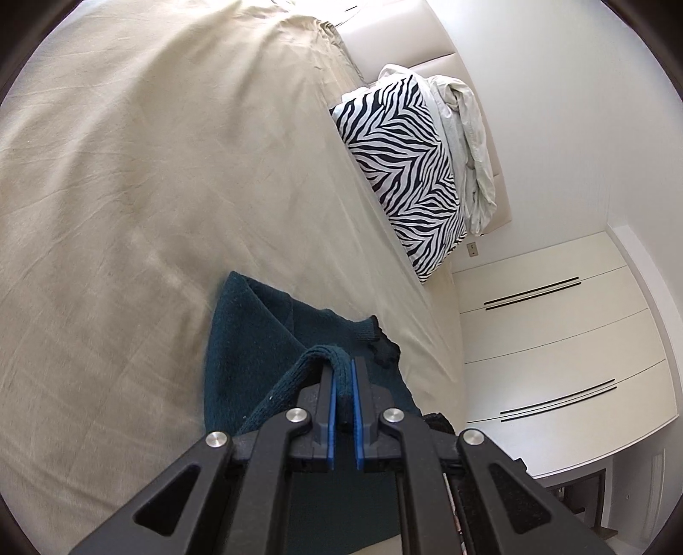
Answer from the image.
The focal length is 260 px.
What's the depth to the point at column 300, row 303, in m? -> about 0.25 m
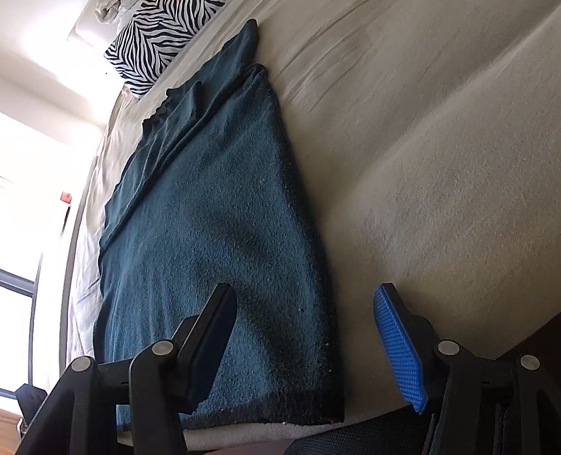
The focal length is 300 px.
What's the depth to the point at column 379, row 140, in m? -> about 0.17 m
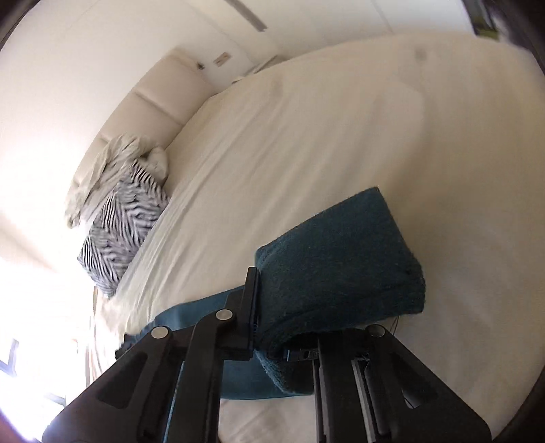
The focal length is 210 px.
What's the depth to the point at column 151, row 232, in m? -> about 0.65 m
